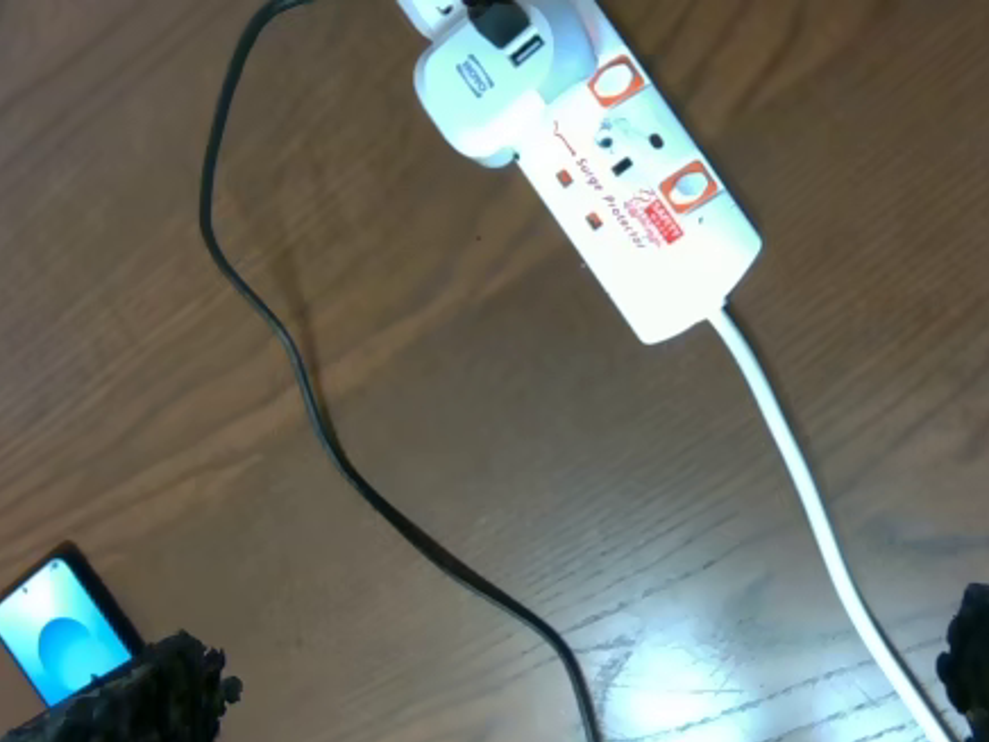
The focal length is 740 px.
### I need to know whether the phone located at (62, 625) is less than 0.3 m from the hand's fingertips. (yes/no)
no

### Fingertips to the power strip located at (620, 173): how far?
approximately 0.253 m

